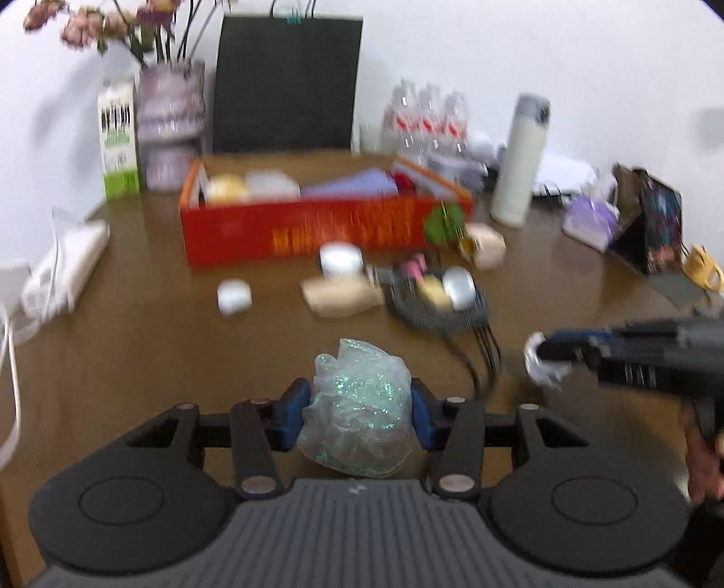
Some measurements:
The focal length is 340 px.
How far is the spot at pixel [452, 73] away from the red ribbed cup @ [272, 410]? I don't see any red ribbed cup in this image.
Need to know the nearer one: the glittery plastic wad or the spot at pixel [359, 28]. the glittery plastic wad
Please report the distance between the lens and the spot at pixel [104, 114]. around 0.406 metres
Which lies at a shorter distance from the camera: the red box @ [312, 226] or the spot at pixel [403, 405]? the spot at pixel [403, 405]
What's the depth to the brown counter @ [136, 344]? around 0.227 metres
